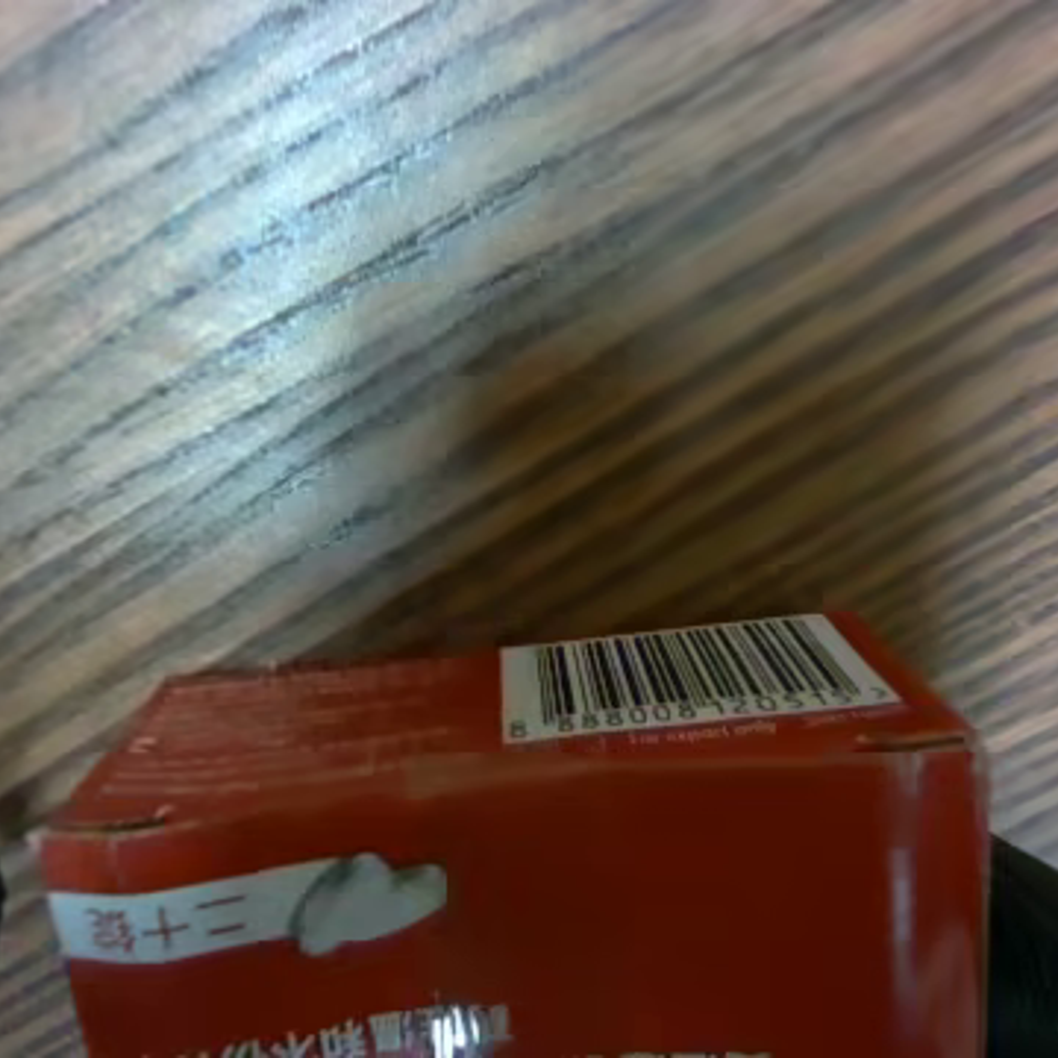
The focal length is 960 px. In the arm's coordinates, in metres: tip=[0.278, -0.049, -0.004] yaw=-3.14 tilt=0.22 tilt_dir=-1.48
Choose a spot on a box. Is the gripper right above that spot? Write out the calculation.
Box: at (601, 847)
Going straight down, the gripper lands at: (436, 875)
Gap right in the image ≈ 0.012 m
Gap up in the image ≈ 0.016 m
Image right, in the arm's axes = (cos(yaw), sin(yaw)) = (cos(-3.14), sin(-3.14)) = (-1.000, -0.002)
Image up, in the arm's axes = (-sin(yaw), cos(yaw)) = (0.002, -1.000)
Move = gap right × image right + gap up × image up = 0.012 × (-1.000, -0.002) + 0.016 × (0.002, -1.000) = (-0.012, -0.016) m
New position = tip + move = (0.278, -0.049) + (-0.012, -0.016) = (0.266, -0.065) m
Length of the move = √((-0.012)² + (-0.016)²) = 0.02000 m
Lined up (within 0.02 m)? 0.02000 ≥ 0.02, so no
